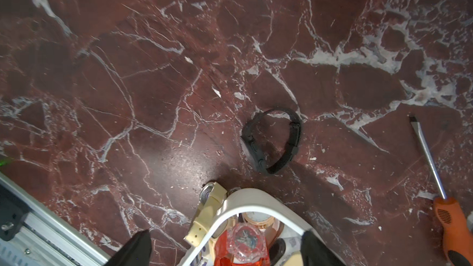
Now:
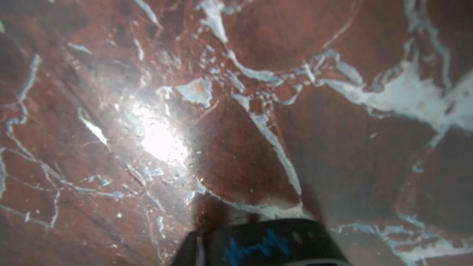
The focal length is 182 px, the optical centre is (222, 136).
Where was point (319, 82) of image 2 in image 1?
[292, 59]
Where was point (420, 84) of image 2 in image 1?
[324, 53]
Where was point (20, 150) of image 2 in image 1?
[186, 107]
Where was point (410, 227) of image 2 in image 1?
[347, 110]
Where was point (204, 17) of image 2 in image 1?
[254, 47]
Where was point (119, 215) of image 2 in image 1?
[222, 132]
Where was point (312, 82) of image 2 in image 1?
[290, 59]
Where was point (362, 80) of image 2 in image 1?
[305, 55]
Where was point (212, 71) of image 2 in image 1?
[257, 62]
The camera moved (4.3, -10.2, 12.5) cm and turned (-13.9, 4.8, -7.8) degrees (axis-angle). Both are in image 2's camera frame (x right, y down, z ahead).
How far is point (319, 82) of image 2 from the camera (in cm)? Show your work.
In image 1: (292, 59)
Lens distortion: small, but non-square pixels can throw off triangulation
Estimated depth ≈ 6.6 cm
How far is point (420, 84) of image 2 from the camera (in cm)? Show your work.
In image 1: (324, 53)
Lens distortion: small, but non-square pixels can throw off triangulation
Estimated depth ≈ 6.3 cm
